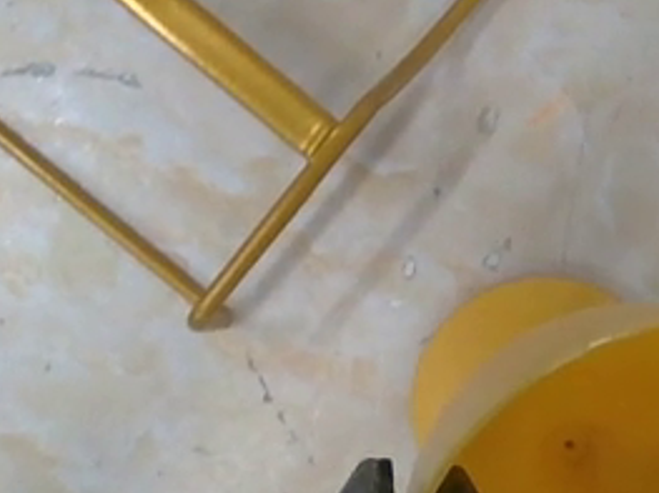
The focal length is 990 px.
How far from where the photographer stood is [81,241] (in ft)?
0.959

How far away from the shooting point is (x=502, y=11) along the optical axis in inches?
11.11

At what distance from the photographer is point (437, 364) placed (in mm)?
272

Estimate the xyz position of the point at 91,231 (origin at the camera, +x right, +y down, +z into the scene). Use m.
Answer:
(-0.067, -0.004, 0.292)

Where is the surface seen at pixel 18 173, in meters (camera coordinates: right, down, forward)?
(-0.088, -0.020, 0.295)

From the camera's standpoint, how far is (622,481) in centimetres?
17.2

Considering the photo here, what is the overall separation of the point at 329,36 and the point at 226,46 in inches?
2.15

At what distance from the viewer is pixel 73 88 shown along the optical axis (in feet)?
0.966

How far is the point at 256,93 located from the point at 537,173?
0.286ft

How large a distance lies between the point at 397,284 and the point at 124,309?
0.079 m

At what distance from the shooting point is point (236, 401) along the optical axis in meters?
0.285

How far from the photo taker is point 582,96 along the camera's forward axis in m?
0.279

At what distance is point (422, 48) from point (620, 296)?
0.089 m

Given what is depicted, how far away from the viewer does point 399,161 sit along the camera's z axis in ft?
0.930

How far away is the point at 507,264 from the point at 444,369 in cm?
3.6

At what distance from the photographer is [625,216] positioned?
0.904 ft

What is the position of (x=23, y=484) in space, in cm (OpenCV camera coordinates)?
(-8.9, 7.0, 29.1)

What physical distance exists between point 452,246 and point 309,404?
6.1 centimetres
